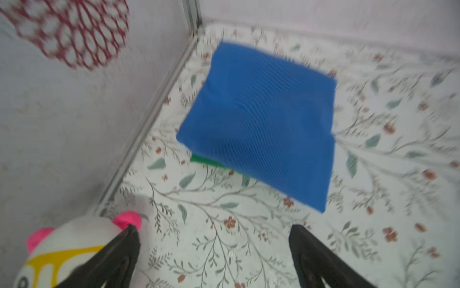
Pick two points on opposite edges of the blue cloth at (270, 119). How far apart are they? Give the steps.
Physical size ≈ 18.8 cm
Edge pixels: (201, 87), (333, 148)
Size in the image = √((333 − 201)² + (148 − 87)²) = 145 px
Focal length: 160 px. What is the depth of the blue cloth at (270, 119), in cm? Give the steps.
Distance = focal length × physical size / size in the image = 160 × 18.8 / 145 = 20.7 cm
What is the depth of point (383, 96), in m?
0.280
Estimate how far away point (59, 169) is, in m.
0.247
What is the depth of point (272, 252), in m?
0.217
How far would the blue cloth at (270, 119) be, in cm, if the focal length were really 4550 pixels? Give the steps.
Distance = focal length × physical size / size in the image = 4550 × 18.8 / 145 = 589.9 cm
